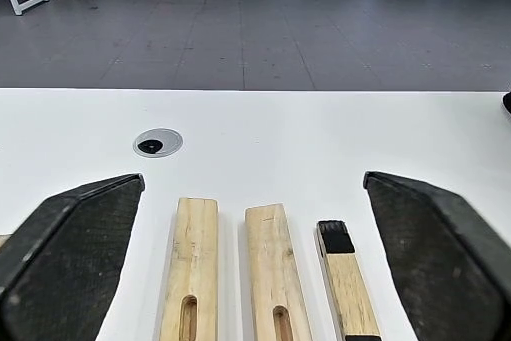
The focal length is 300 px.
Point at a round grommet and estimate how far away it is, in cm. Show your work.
Pixel: (155, 143)
Opposite edges: (134, 143), (182, 143)
Apparent size = 182 - 134 = 48 px
True size ≈ 5.8 cm
Depth = focal length × true size / apparent size = 300 × 5.8 / 48 = 36.2 cm
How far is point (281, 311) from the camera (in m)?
0.212
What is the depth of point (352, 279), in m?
0.234
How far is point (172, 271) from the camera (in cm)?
22.4
